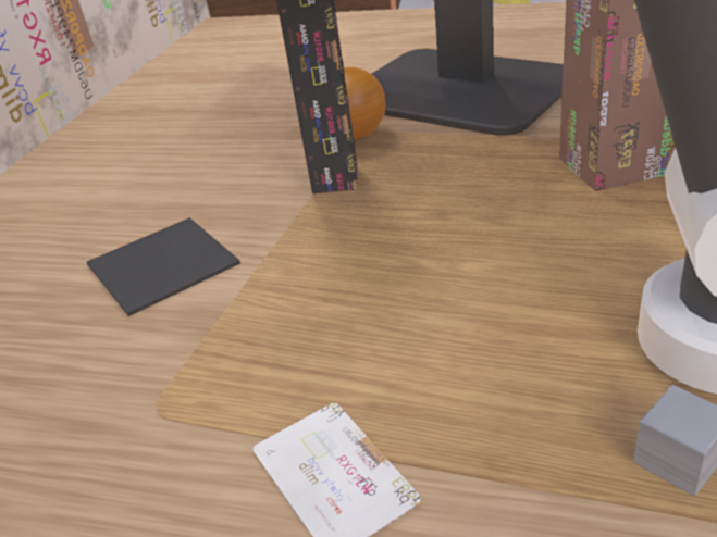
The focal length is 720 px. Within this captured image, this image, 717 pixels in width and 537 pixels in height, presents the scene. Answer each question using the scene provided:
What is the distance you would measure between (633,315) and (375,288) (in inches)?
6.70

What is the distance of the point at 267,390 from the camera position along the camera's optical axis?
43.1cm

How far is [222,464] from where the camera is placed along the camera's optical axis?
0.390 m

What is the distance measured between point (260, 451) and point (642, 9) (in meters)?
0.287

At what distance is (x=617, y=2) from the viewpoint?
1.594ft

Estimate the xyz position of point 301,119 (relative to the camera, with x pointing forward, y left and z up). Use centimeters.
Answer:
(58.3, 4.6, 12.0)

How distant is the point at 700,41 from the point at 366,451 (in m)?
0.251

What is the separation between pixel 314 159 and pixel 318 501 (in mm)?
321

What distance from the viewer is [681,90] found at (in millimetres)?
314

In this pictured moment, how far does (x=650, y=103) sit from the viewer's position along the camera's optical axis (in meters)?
0.535

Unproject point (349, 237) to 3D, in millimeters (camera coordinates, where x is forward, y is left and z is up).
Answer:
(559, 7, 24)

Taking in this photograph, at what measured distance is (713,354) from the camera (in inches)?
14.42

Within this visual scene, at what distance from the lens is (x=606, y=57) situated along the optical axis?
506 mm

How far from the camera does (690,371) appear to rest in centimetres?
38.1
